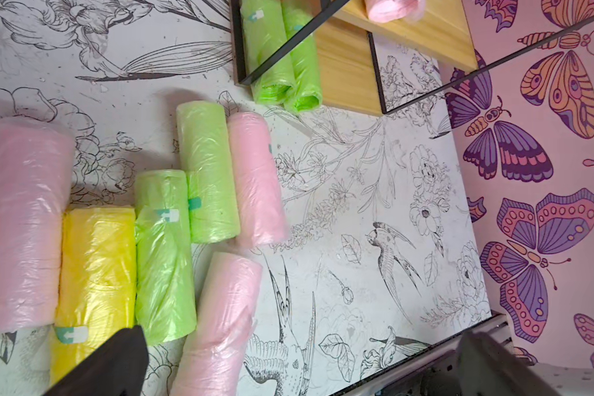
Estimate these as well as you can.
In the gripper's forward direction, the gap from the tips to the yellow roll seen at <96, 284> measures 5 in.
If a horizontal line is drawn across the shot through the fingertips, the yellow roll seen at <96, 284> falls above it.
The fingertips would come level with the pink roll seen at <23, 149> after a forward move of 6 in.
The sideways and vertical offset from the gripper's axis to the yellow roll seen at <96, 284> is 6 in left and 4 in down.
